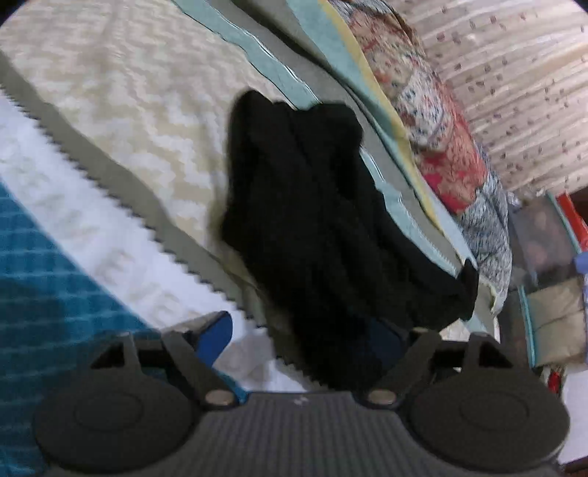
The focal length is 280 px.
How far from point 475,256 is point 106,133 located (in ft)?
3.423

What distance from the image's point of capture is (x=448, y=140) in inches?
22.90

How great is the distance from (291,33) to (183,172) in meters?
0.399

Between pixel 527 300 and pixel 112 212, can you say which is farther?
pixel 527 300

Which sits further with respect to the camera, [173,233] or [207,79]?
[207,79]

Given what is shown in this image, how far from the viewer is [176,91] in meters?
0.210

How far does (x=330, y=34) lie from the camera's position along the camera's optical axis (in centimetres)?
42.3

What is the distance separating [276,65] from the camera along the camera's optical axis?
1.147 ft

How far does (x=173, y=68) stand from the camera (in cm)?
21.4

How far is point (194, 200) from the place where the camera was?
20.1 centimetres

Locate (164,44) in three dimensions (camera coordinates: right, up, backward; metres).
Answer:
(-0.149, 0.232, -0.211)

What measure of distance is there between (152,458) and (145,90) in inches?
10.31

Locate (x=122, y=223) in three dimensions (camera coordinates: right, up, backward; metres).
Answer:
(-0.118, 0.021, -0.158)

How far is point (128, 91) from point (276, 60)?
266 millimetres

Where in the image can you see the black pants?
[312,205]

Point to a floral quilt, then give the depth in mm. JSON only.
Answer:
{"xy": [441, 146], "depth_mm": 579}

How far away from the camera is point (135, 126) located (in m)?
0.174

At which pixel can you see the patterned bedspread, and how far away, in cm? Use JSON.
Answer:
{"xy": [121, 109], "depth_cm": 16.7}

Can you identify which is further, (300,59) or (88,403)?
(300,59)

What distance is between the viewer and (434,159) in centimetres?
60.0
